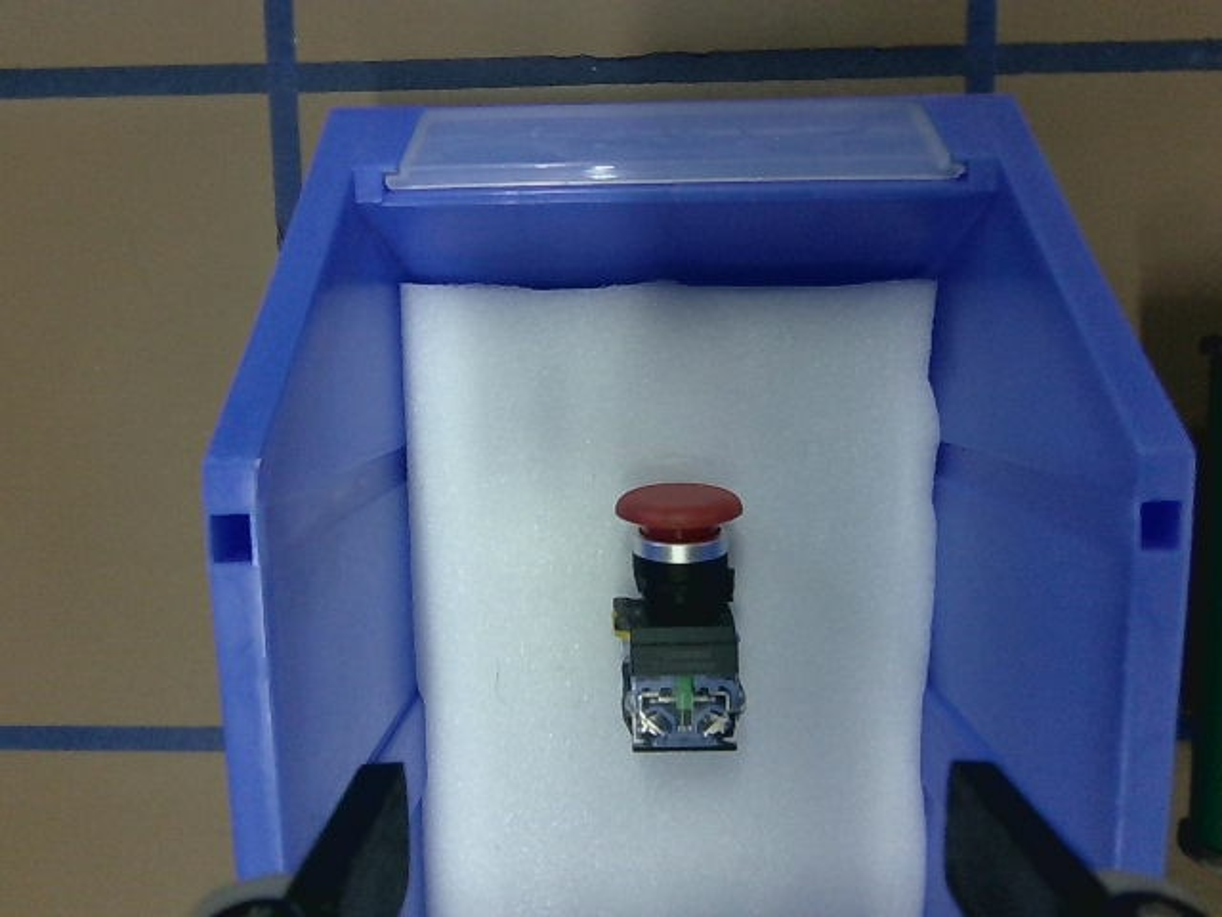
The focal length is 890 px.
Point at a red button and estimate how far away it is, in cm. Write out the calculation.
Pixel: (676, 514)
Endpoints: (617, 513), (741, 513)
Size in the image = 741 - 617 = 124 px
Actual size ~ 3.6 cm
Distance from the camera = focal length * actual size / size in the image = 890 * 3.6 / 124 = 25.8 cm
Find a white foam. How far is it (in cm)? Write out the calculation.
Pixel: (558, 400)
Endpoints: (414, 604), (930, 598)
Size in the image = sqrt((930 - 414)**2 + (604 - 598)**2) = 516 px
Actual size ~ 17.0 cm
Distance from the camera = focal length * actual size / size in the image = 890 * 17.0 / 516 = 29.3 cm
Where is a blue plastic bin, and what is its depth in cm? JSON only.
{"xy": [1062, 488], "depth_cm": 20.6}
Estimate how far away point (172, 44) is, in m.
0.302
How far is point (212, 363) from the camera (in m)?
0.316
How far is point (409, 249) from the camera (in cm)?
26.6
